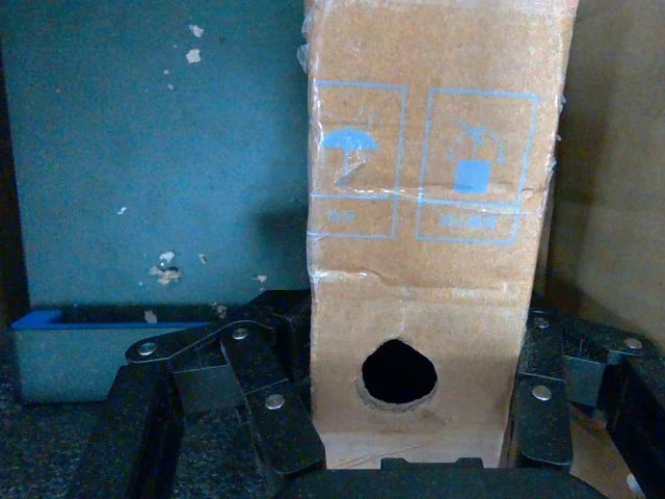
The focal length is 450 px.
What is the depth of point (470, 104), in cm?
9.1
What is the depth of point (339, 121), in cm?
9.1
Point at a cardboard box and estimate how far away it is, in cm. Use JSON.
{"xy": [437, 72], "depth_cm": 8.9}
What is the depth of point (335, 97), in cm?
9.0
